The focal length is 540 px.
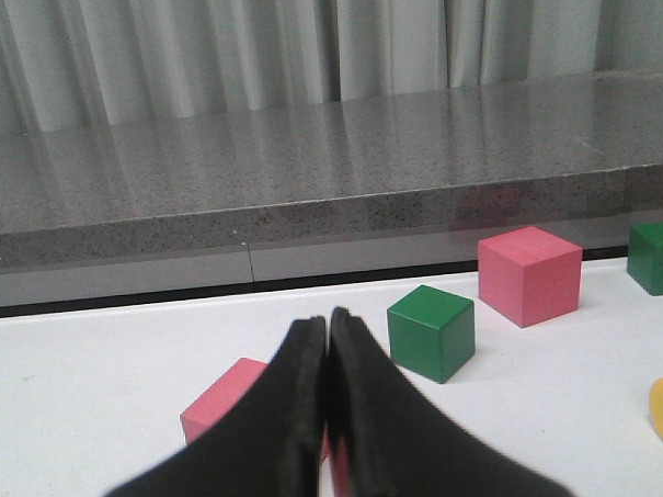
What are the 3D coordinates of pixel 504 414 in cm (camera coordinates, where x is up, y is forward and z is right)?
(-11.3, 37.6, 11.8)

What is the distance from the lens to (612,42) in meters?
1.131

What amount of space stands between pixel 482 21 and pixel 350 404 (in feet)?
3.727

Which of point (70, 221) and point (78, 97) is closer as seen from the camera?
point (70, 221)

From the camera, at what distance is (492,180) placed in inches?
20.64

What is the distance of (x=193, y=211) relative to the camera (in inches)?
21.25

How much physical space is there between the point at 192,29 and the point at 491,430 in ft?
3.259

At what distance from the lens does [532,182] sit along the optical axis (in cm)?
51.7

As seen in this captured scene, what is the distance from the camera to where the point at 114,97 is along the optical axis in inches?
43.67

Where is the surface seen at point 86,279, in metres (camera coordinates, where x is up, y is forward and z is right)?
(-0.033, 0.576, -0.262)

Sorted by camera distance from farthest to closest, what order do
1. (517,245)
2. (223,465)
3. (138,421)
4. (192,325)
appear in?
(192,325)
(517,245)
(138,421)
(223,465)

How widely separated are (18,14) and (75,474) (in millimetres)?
1004

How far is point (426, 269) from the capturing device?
573 millimetres

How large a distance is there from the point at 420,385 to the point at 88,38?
0.996 meters

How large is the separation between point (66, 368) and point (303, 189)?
27.9 cm

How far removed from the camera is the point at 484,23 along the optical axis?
107.1 centimetres

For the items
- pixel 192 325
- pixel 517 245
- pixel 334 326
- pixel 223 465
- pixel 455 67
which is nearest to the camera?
pixel 223 465

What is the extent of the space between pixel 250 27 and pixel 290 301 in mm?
733

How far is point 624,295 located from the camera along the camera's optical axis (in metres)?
0.490

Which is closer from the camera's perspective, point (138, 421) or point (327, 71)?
point (138, 421)

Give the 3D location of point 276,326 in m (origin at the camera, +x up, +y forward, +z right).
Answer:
(-0.073, 0.507, -0.051)

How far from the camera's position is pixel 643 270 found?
49.1 cm
